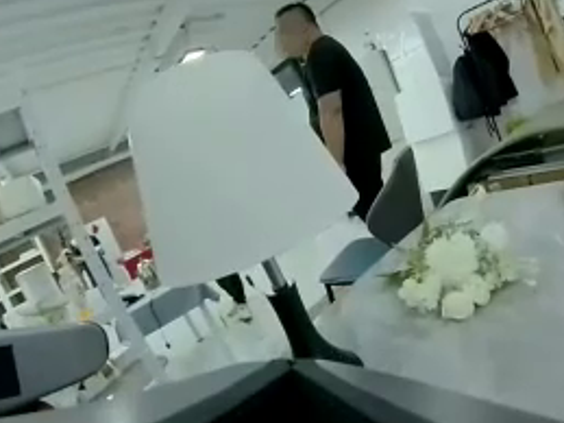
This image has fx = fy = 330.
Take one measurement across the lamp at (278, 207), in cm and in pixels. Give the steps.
True size ≈ 17.5 cm
Opposite edges: (146, 211), (350, 206)
Size in pixels = sqrt((350 - 146)^2 + (211 - 206)^2) = 204 px
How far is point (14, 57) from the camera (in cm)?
204.8
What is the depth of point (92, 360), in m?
0.12
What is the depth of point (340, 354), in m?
0.35
